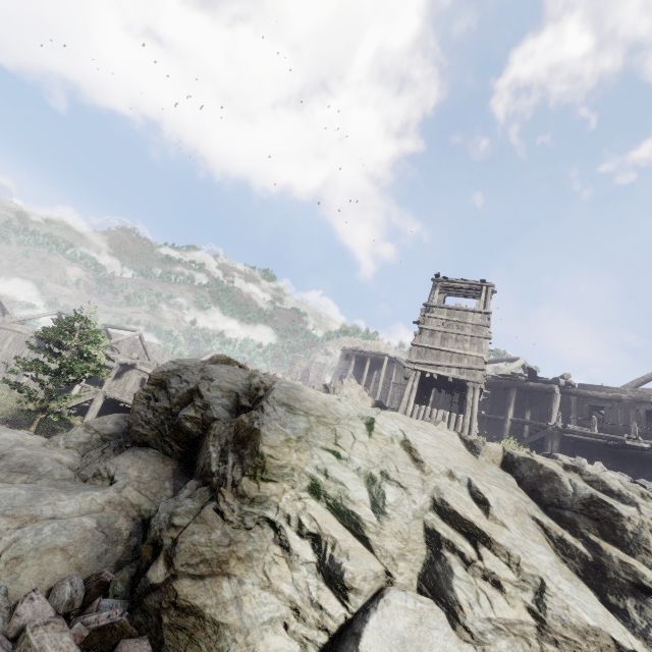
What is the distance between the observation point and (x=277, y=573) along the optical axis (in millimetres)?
6758

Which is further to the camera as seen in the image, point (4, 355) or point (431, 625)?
point (4, 355)

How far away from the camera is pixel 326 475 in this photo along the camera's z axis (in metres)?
7.81

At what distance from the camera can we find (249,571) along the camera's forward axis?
6.72 metres

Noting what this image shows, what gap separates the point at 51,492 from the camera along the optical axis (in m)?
8.87

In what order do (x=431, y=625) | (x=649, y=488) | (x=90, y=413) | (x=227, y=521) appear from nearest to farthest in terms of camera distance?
(x=431, y=625), (x=227, y=521), (x=649, y=488), (x=90, y=413)

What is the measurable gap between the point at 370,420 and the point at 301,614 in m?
4.68

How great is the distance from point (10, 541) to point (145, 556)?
2878mm

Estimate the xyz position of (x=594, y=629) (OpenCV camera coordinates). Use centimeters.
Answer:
(512, 579, 622)

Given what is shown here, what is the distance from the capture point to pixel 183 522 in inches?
282

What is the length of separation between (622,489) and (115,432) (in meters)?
17.6

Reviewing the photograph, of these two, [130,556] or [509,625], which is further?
[130,556]

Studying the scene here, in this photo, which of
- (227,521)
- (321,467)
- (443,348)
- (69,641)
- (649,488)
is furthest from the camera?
(443,348)

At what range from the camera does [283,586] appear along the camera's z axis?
21.7ft

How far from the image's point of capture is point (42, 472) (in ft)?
34.4

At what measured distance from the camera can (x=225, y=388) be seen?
41.1ft

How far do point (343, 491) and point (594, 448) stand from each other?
17.7m

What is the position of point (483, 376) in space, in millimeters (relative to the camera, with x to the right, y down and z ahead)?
(7567, 2424, 15672)

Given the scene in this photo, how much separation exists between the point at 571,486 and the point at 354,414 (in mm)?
5792

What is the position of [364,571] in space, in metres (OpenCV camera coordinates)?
(0.77, 4.95, 6.58)

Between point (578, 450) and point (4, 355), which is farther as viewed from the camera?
point (4, 355)

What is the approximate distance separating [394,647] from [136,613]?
4.79 meters

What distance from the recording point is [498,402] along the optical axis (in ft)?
74.4
